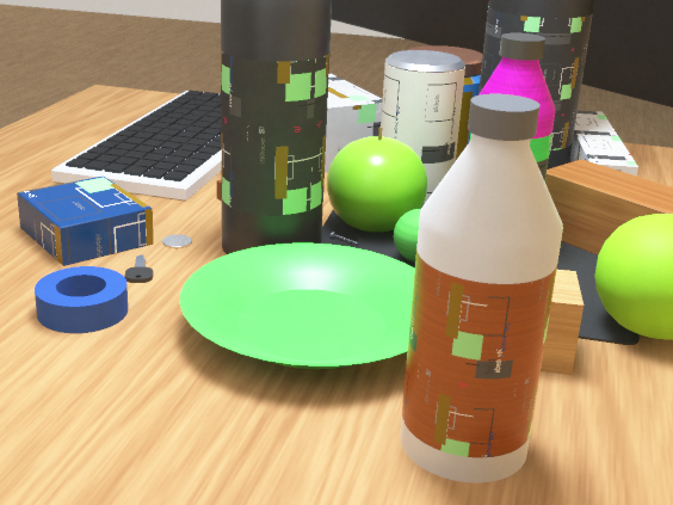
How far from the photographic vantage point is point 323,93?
63.7 centimetres

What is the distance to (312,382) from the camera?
0.530 meters

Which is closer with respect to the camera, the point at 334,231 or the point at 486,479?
the point at 486,479

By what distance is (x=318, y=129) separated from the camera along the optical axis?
64.1 cm

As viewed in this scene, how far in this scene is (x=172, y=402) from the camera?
50.3cm

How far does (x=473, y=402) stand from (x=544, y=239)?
8.6cm

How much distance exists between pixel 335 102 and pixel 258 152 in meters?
0.241

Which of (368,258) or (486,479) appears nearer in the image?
(486,479)

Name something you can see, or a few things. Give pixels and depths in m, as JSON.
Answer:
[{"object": "keyboard", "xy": [158, 151], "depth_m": 0.848}, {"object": "box", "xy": [85, 220], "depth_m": 0.653}, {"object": "can", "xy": [424, 108], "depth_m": 0.748}]

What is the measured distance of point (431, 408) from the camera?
0.447m

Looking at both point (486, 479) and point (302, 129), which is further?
point (302, 129)

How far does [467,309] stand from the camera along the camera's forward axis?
418 millimetres

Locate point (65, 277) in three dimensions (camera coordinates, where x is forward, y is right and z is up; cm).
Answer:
(59.4, -17.8, -1.7)

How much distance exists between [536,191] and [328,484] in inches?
6.74

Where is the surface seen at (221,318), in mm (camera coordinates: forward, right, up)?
(572, -72, -41)

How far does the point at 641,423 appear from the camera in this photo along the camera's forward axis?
51.1cm

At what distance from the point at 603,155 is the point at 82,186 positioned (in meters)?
0.435

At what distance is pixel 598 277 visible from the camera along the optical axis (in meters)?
0.590
